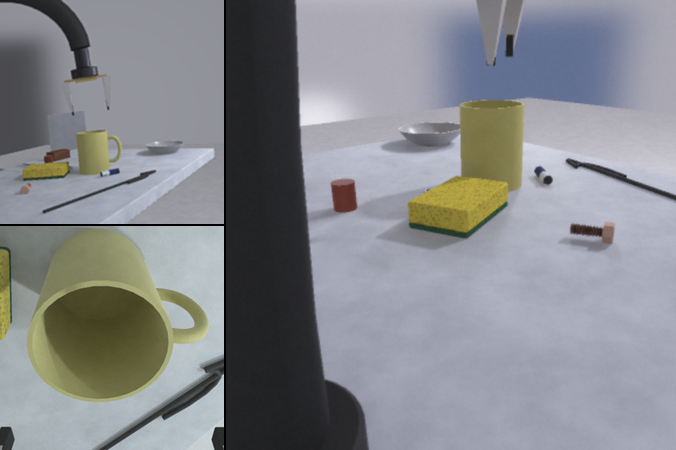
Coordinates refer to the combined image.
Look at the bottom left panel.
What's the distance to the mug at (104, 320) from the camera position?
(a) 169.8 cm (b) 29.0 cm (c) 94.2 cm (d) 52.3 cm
b
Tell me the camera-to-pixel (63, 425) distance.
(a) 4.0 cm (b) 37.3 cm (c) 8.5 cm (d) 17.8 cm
b
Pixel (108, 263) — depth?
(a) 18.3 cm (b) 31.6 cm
a
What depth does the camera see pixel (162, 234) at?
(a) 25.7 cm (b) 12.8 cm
a
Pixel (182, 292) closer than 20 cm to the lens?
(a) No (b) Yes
a
